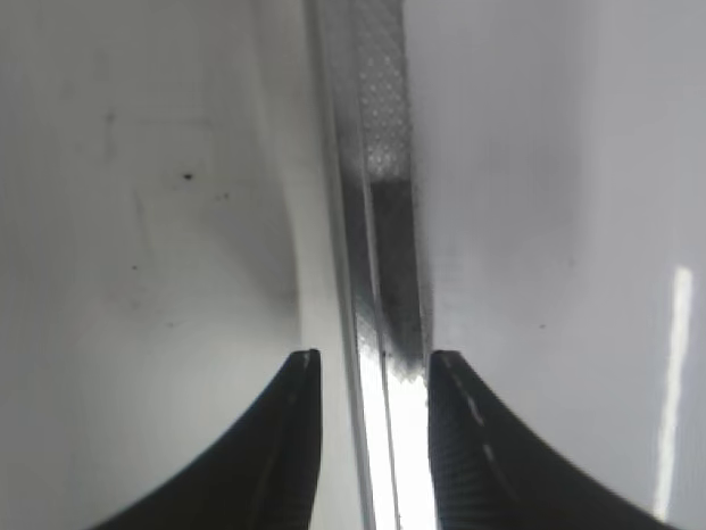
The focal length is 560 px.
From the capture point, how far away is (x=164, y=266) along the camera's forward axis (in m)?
0.12

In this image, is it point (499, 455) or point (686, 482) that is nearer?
point (499, 455)

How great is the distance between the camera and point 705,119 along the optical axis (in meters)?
0.12

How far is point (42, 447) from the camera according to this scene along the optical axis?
0.436 ft

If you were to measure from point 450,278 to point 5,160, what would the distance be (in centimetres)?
9.4

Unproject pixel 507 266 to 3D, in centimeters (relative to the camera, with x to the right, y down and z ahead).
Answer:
(3.6, 0.0, 13.0)

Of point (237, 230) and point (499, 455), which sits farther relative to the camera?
point (237, 230)

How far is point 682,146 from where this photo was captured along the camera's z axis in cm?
12.7

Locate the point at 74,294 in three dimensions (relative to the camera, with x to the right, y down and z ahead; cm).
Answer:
(-5.8, 0.6, 11.8)

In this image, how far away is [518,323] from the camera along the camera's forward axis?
13.6cm

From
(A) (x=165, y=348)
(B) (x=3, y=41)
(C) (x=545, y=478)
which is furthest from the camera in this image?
(A) (x=165, y=348)

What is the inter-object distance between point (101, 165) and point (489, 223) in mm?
82

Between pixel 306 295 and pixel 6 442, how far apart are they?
7.8 centimetres

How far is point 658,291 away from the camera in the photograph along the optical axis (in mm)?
139

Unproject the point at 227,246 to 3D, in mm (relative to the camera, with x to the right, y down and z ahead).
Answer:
(-26, -4, 118)

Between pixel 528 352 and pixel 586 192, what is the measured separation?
41mm

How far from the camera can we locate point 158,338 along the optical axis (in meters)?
0.13

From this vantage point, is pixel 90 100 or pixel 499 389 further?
pixel 499 389

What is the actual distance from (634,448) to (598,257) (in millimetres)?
55

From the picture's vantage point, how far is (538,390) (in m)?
0.14

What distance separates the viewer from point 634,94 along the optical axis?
0.398ft

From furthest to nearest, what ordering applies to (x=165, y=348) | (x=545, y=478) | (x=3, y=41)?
(x=165, y=348) → (x=3, y=41) → (x=545, y=478)
